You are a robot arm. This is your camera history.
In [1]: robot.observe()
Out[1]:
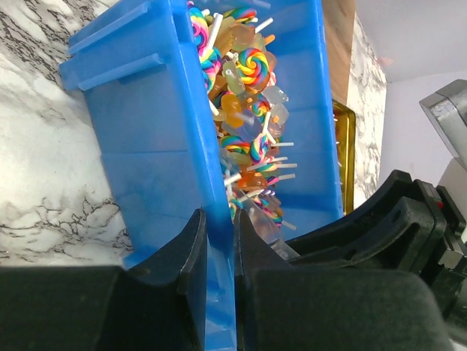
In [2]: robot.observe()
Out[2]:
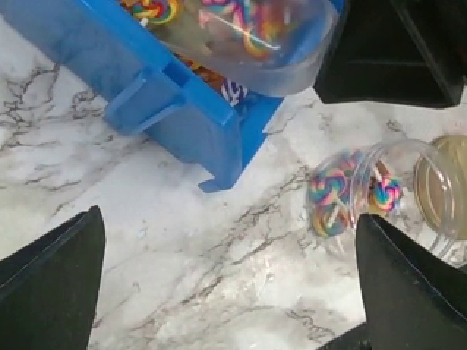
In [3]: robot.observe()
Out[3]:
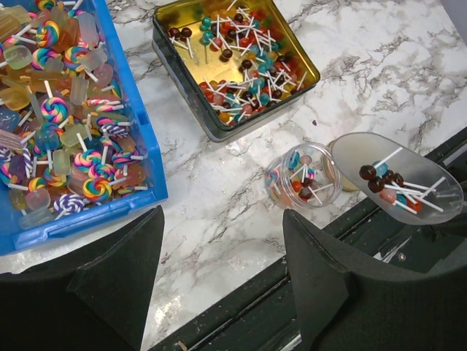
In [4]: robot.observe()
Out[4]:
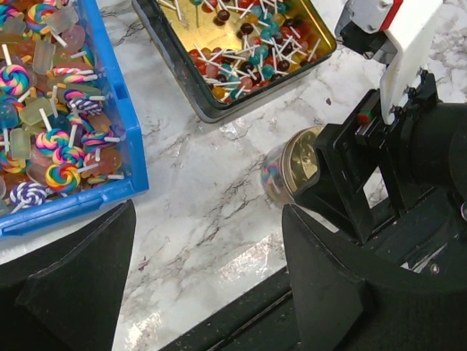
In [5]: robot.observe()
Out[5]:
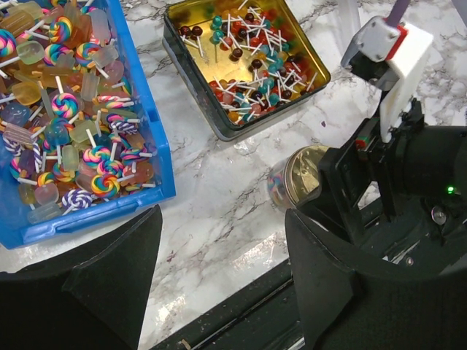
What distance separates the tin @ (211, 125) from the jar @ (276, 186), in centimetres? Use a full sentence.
The vector from the tin @ (211, 125) to the jar @ (276, 186) has a length of 11.6 cm.
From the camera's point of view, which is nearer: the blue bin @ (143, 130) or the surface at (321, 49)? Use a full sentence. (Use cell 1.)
Weighing the blue bin @ (143, 130) against the surface at (321, 49) for camera distance, the nearer is the blue bin @ (143, 130).
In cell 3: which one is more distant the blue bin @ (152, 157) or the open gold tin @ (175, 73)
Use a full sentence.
Of the blue bin @ (152, 157) and the open gold tin @ (175, 73), the camera is farther from the open gold tin.
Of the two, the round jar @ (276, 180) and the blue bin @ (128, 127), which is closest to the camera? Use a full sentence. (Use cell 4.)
Of the round jar @ (276, 180) and the blue bin @ (128, 127), the camera is closer to the blue bin.
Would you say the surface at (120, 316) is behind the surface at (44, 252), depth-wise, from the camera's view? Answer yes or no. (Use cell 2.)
yes
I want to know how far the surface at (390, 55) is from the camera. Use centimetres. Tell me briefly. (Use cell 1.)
The surface at (390, 55) is at a depth of 74.7 cm.
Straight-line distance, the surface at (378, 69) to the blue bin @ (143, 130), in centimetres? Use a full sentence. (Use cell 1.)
The real-world distance between the surface at (378, 69) and the blue bin @ (143, 130) is approximately 78.6 cm.
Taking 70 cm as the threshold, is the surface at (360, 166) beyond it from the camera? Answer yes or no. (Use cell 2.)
no
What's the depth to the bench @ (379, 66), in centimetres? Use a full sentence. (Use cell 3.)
Along the camera's viewing axis, the bench @ (379, 66) is 51.1 cm out.
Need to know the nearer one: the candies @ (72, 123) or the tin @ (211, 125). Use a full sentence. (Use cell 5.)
Looking at the candies @ (72, 123) and the tin @ (211, 125), the camera sits closer to the candies.
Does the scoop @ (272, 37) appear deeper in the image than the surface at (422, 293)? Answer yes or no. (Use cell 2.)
yes
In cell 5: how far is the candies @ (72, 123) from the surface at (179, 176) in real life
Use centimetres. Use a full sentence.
The distance separating the surface at (179, 176) and the candies @ (72, 123) is roughly 12.8 cm.
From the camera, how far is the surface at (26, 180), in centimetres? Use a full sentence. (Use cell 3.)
Seen from the camera, the surface at (26, 180) lies at a depth of 27.9 cm.
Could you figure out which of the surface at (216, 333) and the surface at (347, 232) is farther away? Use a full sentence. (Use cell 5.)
Checking the surface at (216, 333) against the surface at (347, 232), the farther from the camera turns out to be the surface at (216, 333).
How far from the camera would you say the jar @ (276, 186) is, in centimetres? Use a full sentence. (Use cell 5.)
The distance from the camera to the jar @ (276, 186) is 36.0 cm.
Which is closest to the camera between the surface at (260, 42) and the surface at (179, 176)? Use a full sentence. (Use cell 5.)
Between the surface at (179, 176) and the surface at (260, 42), the nearer to the camera turns out to be the surface at (179, 176).
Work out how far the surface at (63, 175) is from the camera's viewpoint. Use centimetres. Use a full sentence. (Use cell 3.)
Measured from the camera, the surface at (63, 175) is 28.7 cm away.
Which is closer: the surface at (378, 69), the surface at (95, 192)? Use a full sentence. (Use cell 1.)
Of the surface at (378, 69) and the surface at (95, 192), nearest the camera position is the surface at (95, 192).
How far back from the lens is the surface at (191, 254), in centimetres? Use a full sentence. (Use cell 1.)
The camera sees the surface at (191, 254) at a depth of 8.9 cm.
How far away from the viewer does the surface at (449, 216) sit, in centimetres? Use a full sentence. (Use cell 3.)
The distance from the camera to the surface at (449, 216) is 23.7 cm.
